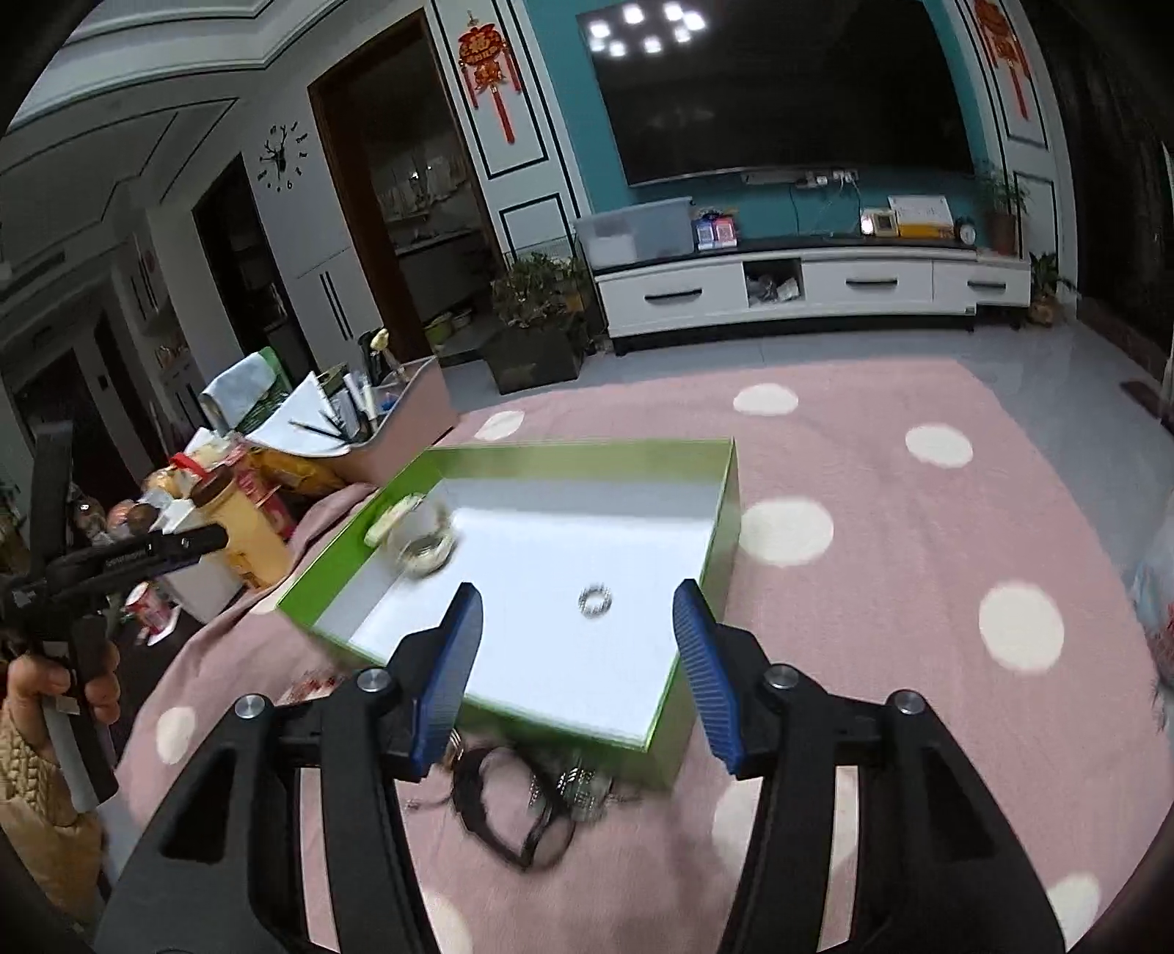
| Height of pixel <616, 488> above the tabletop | 33 mm |
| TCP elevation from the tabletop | 133 mm |
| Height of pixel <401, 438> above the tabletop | 38 mm |
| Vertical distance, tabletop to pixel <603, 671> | 0 mm |
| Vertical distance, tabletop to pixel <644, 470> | 49 mm |
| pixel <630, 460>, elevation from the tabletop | 57 mm |
